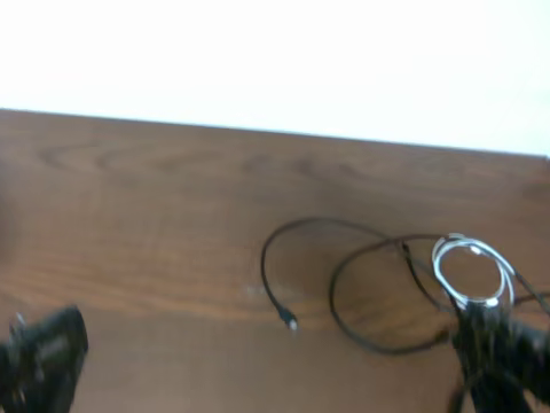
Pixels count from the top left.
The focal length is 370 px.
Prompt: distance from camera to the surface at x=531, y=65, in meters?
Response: Approximately 0.554 meters.

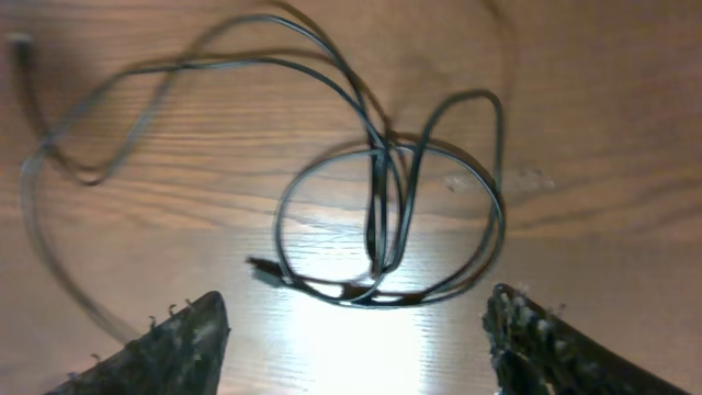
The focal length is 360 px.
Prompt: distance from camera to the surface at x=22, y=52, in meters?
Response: Approximately 0.340 meters.

